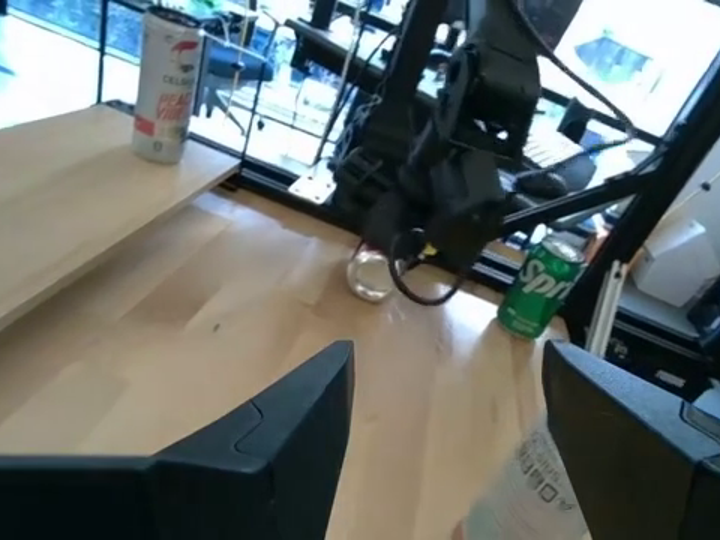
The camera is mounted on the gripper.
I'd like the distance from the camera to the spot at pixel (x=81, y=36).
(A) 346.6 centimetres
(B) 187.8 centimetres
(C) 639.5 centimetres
A
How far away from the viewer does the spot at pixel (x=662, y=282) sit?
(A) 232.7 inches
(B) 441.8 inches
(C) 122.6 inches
C
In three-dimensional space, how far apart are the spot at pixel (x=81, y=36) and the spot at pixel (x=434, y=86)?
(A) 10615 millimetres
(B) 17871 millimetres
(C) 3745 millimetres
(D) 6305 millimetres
C
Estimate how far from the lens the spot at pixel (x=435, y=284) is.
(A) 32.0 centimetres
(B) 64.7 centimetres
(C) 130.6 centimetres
B
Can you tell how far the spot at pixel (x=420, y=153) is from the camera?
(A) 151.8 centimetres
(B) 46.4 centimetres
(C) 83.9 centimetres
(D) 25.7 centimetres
B
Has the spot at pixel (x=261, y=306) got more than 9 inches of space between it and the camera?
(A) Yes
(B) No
A
